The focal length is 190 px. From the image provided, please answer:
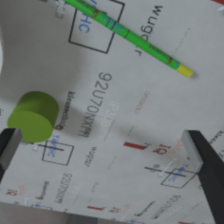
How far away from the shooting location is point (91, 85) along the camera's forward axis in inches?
6.41

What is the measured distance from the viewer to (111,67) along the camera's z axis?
0.151 meters

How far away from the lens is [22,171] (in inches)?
9.80

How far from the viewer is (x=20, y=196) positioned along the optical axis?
0.953 ft

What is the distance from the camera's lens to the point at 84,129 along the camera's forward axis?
0.199 m
